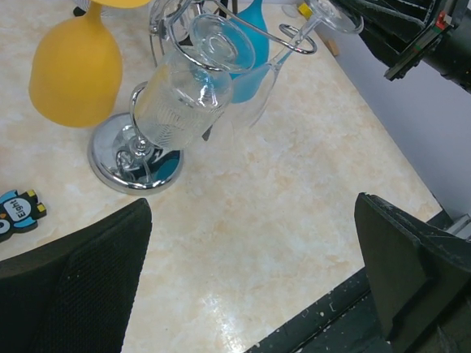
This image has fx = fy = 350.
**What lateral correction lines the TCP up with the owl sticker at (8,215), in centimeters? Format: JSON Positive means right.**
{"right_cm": -30.9}

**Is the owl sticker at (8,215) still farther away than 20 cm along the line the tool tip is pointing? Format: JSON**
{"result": false}

